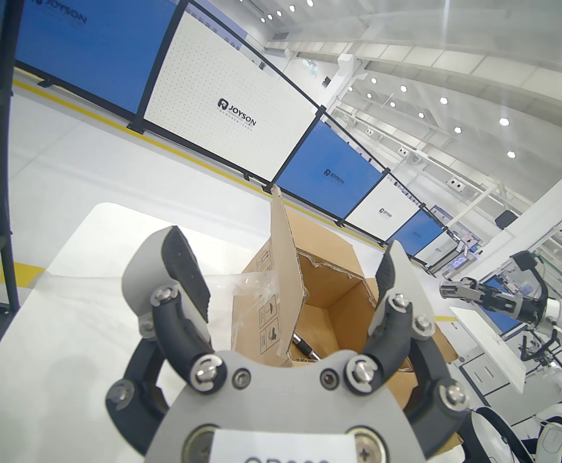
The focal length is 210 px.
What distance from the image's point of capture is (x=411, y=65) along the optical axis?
673.3 cm

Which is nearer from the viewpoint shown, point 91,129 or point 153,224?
point 153,224

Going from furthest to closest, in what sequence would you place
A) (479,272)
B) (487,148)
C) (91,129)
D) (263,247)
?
1. (487,148)
2. (479,272)
3. (91,129)
4. (263,247)

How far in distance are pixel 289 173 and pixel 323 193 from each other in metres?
0.637

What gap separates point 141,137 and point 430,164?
8.534 m

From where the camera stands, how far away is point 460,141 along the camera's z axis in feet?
23.685

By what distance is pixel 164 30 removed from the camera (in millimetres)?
1488

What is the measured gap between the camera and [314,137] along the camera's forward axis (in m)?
2.426

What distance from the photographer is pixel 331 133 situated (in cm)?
245.6

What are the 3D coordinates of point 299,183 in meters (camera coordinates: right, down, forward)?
(0.182, -0.643, 2.782)

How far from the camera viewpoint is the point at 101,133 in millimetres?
1544

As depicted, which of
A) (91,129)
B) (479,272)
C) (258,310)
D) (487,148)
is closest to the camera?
(258,310)

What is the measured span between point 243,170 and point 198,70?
101.0 centimetres

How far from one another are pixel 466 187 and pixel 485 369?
666.7 centimetres

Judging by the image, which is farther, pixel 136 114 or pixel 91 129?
pixel 136 114

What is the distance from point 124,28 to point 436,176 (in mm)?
8666

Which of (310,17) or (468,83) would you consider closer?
(468,83)

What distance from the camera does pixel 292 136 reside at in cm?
234.3

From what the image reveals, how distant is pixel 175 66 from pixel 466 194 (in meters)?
8.615

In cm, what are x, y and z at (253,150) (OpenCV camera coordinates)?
(-36.2, -91.8, 232.1)

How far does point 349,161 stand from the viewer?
109.09 inches

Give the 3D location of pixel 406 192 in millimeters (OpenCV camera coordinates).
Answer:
(2002, -656, 3431)

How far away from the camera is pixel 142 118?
183.6 centimetres
